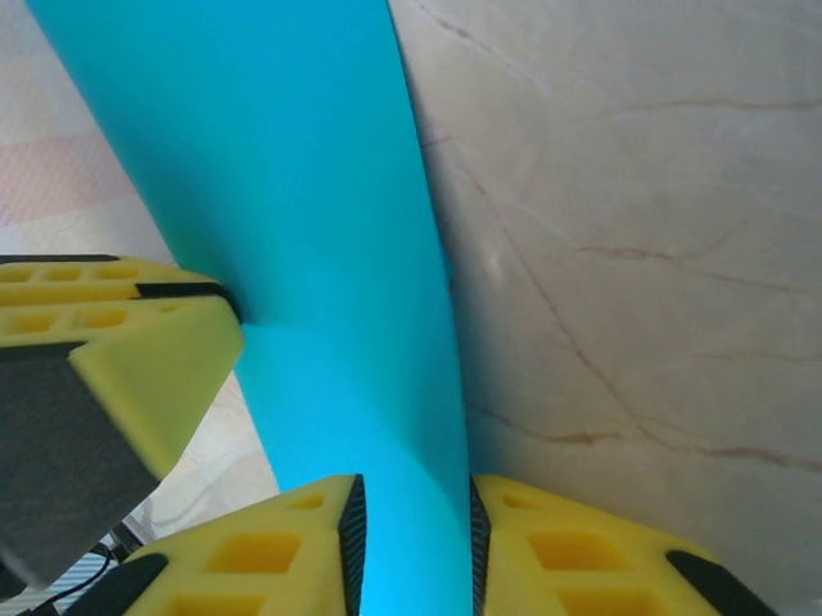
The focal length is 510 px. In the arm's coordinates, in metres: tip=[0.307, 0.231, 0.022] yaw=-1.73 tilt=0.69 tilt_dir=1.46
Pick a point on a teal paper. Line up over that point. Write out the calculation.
Teal paper: at (254, 118)
Spot straight below the gripper: (447, 465)
Gap right in the image ≈ -0.045 m
Gap up in the image ≈ 0.062 m
Image right, in the arm's axes = (cos(yaw), sin(yaw)) = (cos(-1.73), sin(-1.73)) = (-0.159, -0.987)
Image up, in the arm's axes = (-sin(yaw), cos(yaw)) = (0.987, -0.159)
Move = gap right × image right + gap up × image up = -0.045 × (-0.159, -0.987) + 0.062 × (0.987, -0.159) = (0.068, 0.035) m
Target = tip + move = (0.307, 0.231) + (0.068, 0.035) = (0.375, 0.266) m
Distance to move = √(0.068² + 0.035²) = 0.076 m
Lined up to begin with (within 0.02 m)? 0.076 ≥ 0.02, so no
